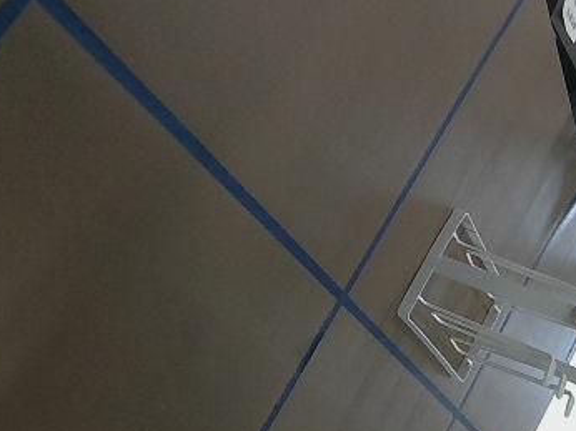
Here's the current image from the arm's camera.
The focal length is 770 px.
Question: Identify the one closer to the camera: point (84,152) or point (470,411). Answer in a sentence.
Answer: That would be point (84,152).

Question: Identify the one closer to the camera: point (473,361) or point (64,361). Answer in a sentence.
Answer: That would be point (64,361).

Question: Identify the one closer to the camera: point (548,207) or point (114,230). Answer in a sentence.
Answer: That would be point (114,230).

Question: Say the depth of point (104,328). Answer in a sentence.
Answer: It's roughly 49.4 centimeters from the lens.

